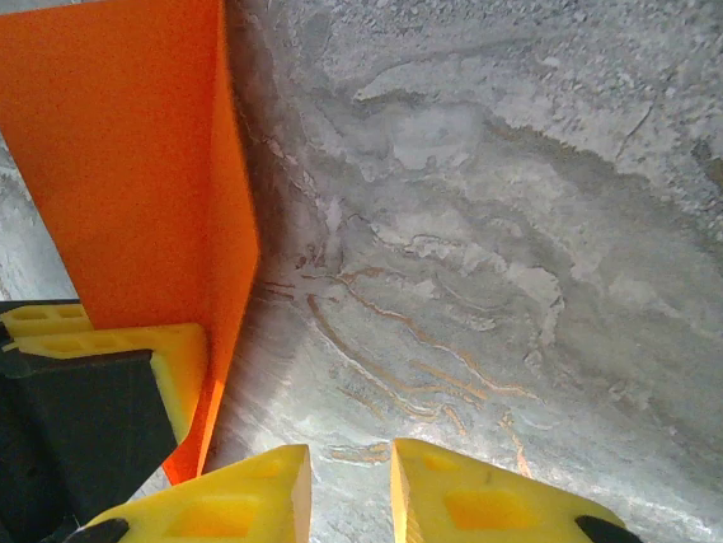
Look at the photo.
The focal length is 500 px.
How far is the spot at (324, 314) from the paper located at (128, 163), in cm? Approximately 8cm
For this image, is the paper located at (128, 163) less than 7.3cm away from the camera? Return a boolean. False
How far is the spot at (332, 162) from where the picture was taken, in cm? Approximately 14cm
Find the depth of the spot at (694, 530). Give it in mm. Approximately 98mm
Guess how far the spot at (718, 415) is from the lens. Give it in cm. Approximately 9cm
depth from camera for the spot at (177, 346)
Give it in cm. Approximately 16cm
